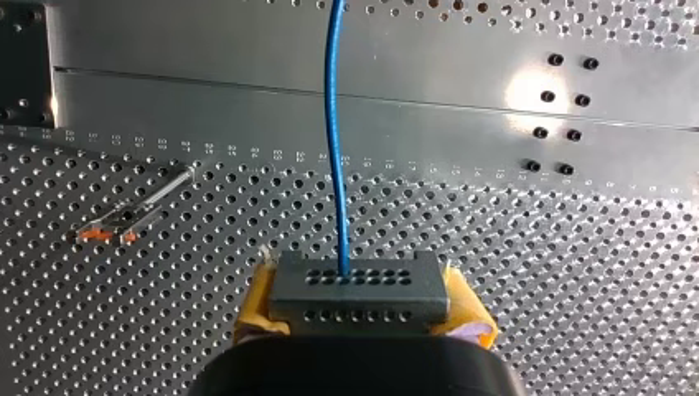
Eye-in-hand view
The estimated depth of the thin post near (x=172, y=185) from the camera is 399 mm.
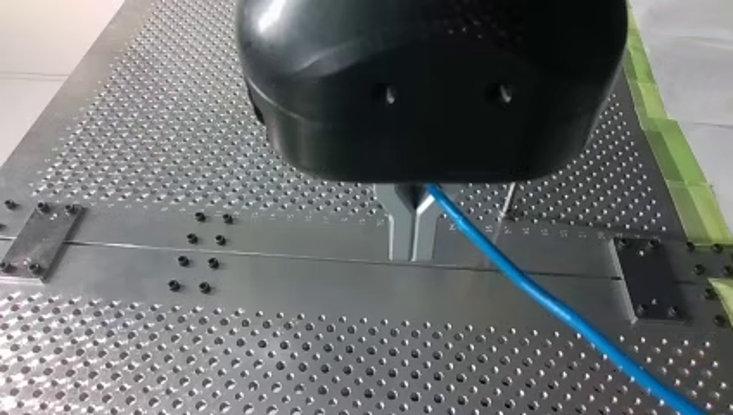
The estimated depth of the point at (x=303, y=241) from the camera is 559 mm.
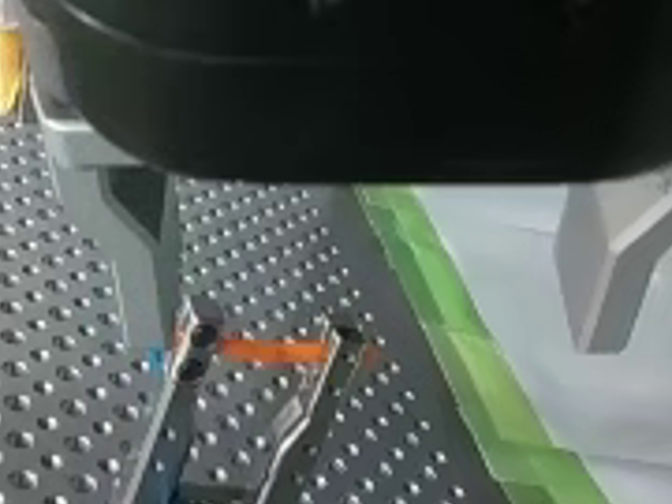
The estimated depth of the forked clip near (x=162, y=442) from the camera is 188 mm.
